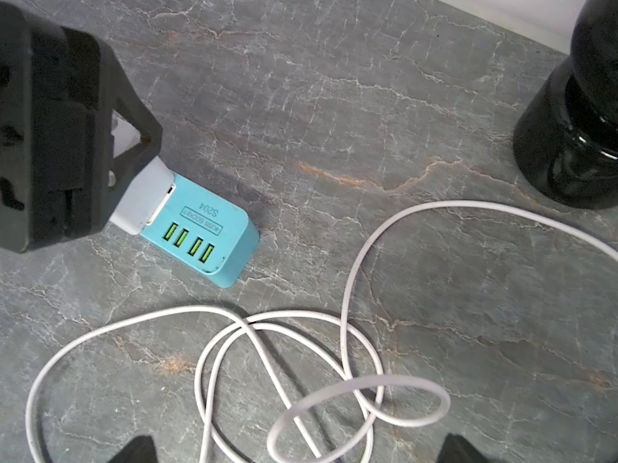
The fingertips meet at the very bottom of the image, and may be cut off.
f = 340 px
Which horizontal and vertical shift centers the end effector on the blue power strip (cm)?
6.0 cm to the left and 1.0 cm up in the gripper frame.
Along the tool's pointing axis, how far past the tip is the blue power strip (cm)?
Still 14.6 cm.
